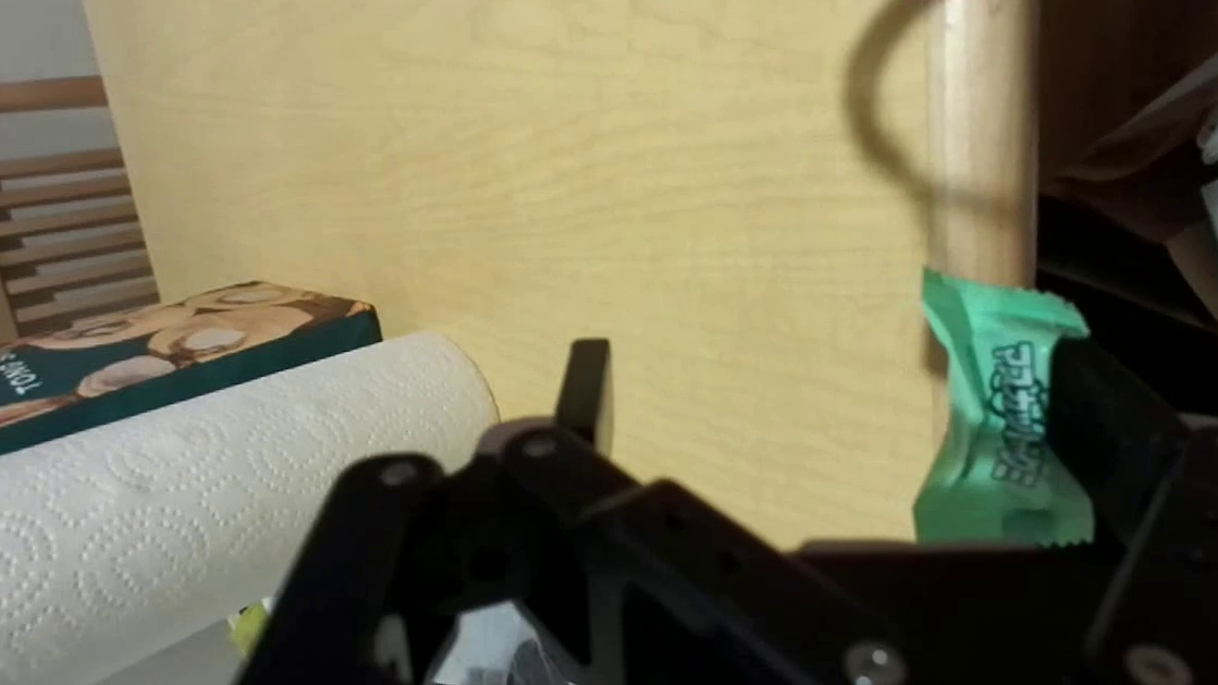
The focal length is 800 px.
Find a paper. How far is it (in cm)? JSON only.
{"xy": [149, 514], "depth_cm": 35.0}
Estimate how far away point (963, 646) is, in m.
0.082
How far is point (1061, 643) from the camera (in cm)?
8.2
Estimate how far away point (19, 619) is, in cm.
30.7
